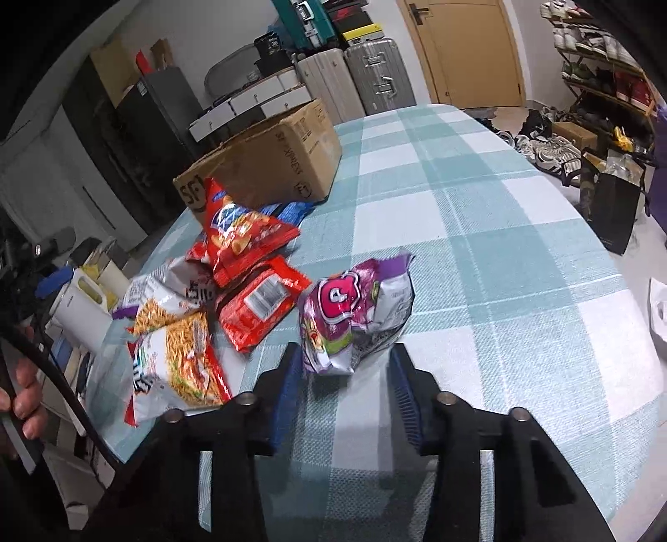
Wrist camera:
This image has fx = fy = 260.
pixel of the box:
(267, 163)
